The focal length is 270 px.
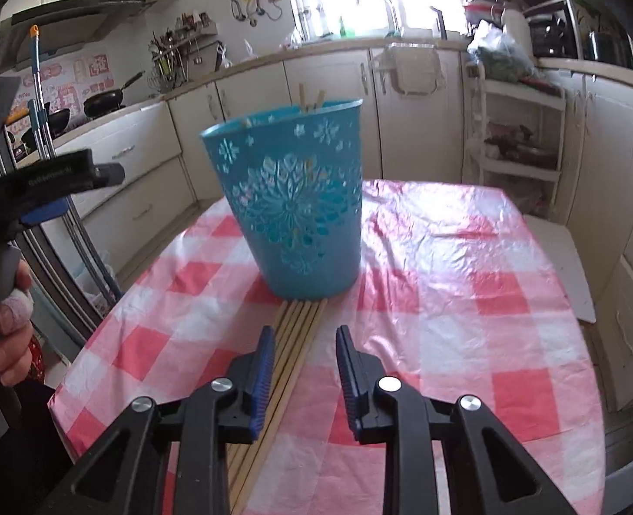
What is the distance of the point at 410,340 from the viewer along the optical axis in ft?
0.621

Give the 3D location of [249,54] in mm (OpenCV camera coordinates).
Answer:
(-362, -1154, 1155)

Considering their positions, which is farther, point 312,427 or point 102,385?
point 102,385

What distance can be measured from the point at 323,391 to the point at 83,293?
0.513m

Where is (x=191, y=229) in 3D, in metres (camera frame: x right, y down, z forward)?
(-0.199, -0.046, 0.392)

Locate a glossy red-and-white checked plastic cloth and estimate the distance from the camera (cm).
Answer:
(459,291), 21.9 cm

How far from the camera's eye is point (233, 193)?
7.16 inches

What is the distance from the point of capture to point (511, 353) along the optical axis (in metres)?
0.155

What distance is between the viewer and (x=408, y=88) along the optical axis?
789 millimetres

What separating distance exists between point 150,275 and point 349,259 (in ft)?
0.858

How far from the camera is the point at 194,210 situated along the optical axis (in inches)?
61.05

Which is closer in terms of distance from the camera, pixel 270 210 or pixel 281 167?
pixel 281 167

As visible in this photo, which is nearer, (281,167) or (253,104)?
(281,167)

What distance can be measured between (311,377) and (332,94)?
44.29 inches

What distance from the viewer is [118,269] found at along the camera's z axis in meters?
1.039

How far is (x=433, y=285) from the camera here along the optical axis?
232 millimetres

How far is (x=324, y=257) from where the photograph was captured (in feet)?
0.694

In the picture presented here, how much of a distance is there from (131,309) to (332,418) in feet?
0.850
